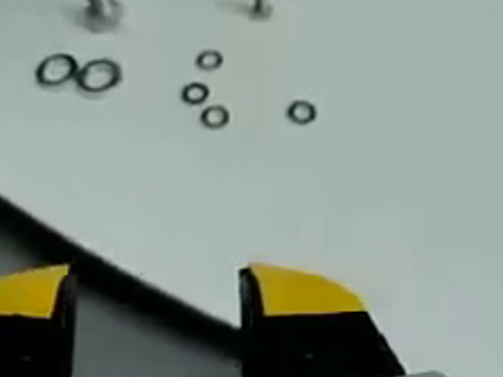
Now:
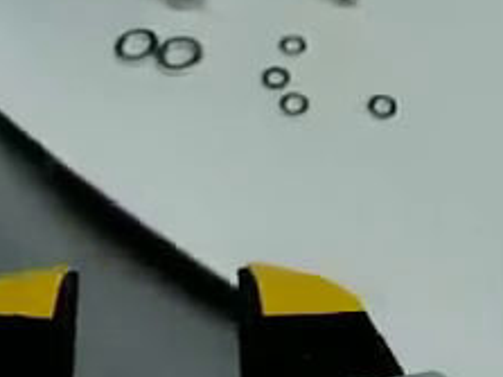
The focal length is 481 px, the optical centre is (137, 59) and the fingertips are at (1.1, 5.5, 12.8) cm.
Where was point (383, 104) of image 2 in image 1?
[302, 110]
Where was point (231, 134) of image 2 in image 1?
[152, 152]
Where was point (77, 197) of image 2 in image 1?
[11, 224]
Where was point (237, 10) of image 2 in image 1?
[154, 29]
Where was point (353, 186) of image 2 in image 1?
[279, 190]
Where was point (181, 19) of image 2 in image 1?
[99, 41]
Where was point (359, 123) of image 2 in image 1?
[281, 130]
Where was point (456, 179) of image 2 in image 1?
[383, 174]
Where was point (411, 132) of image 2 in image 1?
[334, 134]
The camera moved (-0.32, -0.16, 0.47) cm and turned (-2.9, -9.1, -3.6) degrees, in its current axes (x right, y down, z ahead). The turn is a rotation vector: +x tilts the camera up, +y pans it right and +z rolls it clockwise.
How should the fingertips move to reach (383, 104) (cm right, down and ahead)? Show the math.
Match in image 1: (302, 110)
Lens distortion: too large to triangulate
Depth by eye ≈ 27.8 cm
Right of the camera ≈ 15.7 cm
Down from the camera ≈ 2.9 cm
Offset = (right, down, depth) − fingertips = (15.7, 2.9, 27.8) − (1.1, 5.5, 12.8) = (14.6, -2.6, 15.0) cm
Between the fingers? no
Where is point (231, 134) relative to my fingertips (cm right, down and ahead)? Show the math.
Match in image 1: (152, 152)
Lens distortion: small
Without the rotation = (152, 152) rotated by (2.9, 9.1, 3.6) degrees = (224, 131)
Disparity in x = 224 − 231 = -7 px, too small to triangulate
Depth by eye ≈ 29.8 cm
Right of the camera = (x − centre x) × depth ÷ focal length = (231 − 137) × 29.8 ÷ 481 = 5.8 cm
Down from the camera = (y − centre y) × depth ÷ focal length = (134 − 59) × 29.8 ÷ 481 = 4.6 cm
Offset = (right, down, depth) − fingertips = (5.8, 4.6, 29.8) − (1.1, 5.5, 12.8) = (4.7, -0.9, 17.0) cm
Between the fingers? no
